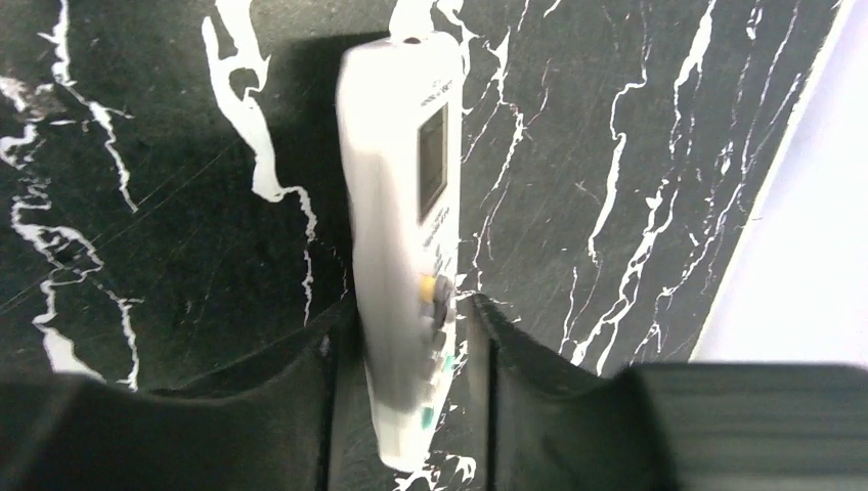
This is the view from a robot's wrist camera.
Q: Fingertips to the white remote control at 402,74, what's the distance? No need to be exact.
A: 8 cm.
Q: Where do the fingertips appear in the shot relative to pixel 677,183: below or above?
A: Below.
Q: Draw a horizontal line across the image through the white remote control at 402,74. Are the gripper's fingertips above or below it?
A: Below.
